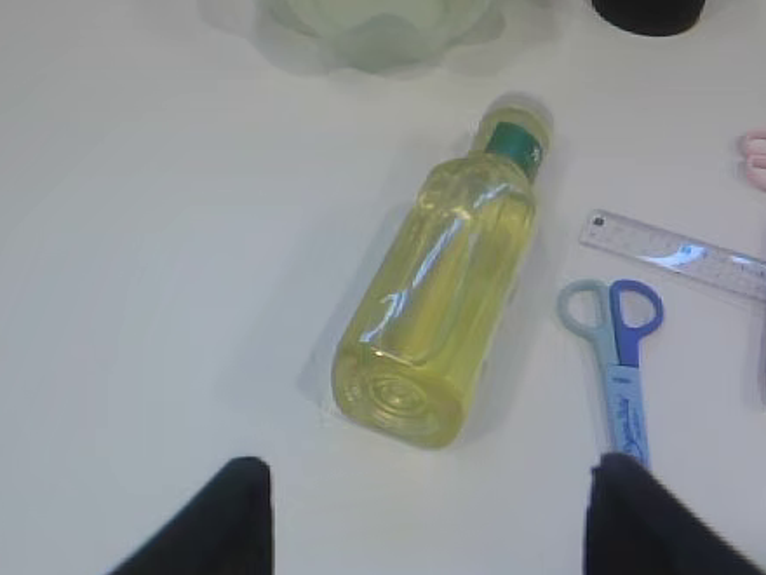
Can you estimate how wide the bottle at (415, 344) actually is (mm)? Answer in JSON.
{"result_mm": 58}

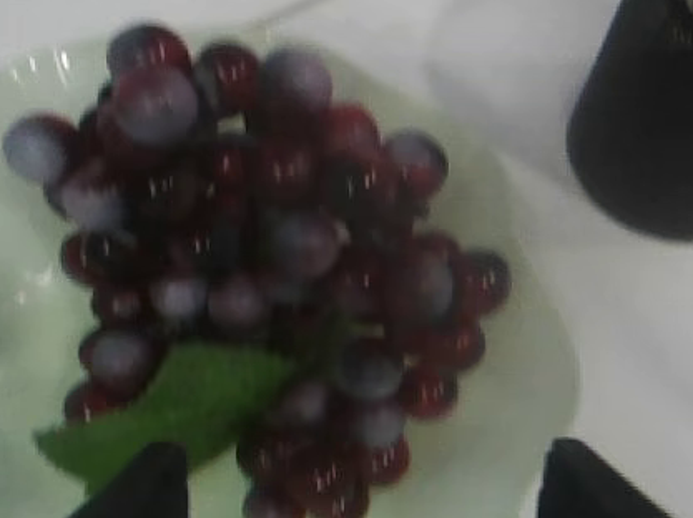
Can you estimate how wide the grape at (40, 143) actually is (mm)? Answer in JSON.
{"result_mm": 17}

